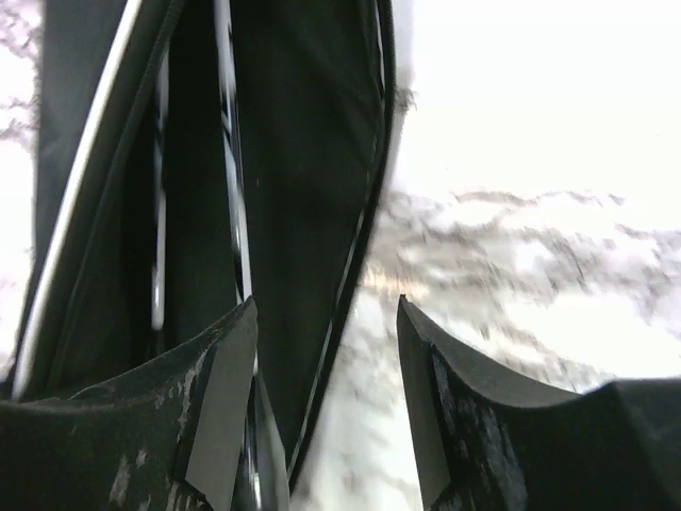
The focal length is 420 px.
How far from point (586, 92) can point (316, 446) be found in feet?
0.816

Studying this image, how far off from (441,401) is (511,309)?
14.0 centimetres

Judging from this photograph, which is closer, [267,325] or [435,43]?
[435,43]

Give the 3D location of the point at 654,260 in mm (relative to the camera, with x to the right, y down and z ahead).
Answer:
(137, 1, 182)

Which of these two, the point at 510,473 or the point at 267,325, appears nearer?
the point at 510,473

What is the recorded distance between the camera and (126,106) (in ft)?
0.455

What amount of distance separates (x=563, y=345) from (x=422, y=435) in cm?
13.3

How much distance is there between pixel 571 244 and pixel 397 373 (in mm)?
114

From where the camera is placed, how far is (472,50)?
187 mm

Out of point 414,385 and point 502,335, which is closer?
point 414,385

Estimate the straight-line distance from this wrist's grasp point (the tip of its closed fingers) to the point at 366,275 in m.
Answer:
0.085

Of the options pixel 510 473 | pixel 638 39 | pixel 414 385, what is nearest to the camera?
pixel 510 473

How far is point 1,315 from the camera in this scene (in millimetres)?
357

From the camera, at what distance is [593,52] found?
172mm

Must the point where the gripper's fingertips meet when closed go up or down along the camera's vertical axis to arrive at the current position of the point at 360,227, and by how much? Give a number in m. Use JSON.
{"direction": "up", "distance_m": 0.036}

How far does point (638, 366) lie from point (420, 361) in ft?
0.495

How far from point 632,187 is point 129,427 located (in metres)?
0.203

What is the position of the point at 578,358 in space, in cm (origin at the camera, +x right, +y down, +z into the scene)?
(11.5, 4.9, 20.3)

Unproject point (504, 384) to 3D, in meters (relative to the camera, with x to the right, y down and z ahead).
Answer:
(0.030, 0.024, 0.077)

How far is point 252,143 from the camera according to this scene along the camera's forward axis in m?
0.224

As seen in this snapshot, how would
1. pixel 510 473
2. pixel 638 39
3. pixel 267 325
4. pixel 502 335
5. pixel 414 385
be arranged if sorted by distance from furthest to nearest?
pixel 267 325 > pixel 502 335 > pixel 638 39 > pixel 414 385 > pixel 510 473

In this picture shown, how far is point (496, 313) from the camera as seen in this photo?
0.212 m

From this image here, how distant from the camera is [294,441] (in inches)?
10.69

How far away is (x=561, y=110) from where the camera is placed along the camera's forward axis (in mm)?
180

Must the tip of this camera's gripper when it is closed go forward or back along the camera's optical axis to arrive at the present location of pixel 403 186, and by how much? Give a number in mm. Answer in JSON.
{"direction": "forward", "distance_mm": 63}

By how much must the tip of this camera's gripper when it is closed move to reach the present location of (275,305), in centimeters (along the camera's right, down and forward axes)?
(-3.4, 0.8, 9.6)

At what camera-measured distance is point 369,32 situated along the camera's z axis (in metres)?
0.197
